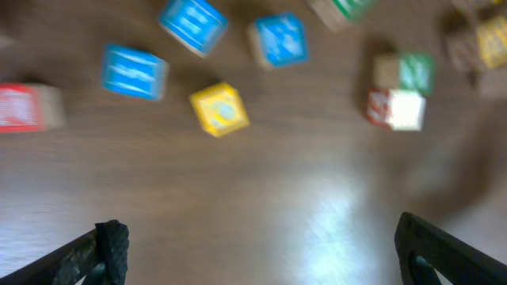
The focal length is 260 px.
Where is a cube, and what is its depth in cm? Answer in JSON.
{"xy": [217, 104], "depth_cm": 19.5}
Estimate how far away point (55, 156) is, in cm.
20.6
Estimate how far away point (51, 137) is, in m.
0.202
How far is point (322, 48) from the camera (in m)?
0.233
